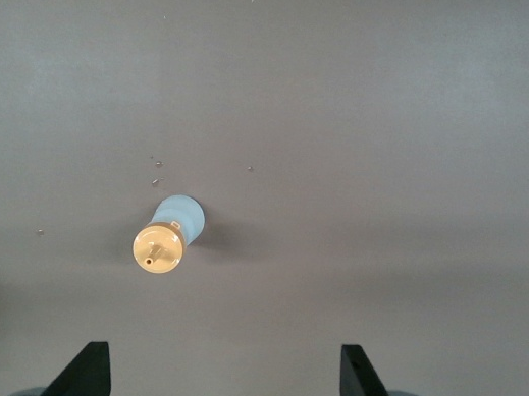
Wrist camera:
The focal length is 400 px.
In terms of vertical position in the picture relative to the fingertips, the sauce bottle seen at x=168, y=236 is further up.
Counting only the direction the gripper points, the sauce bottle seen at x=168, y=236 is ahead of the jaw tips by 24.3 centimetres.
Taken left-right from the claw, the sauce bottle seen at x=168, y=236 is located 7.5 centimetres to the left.
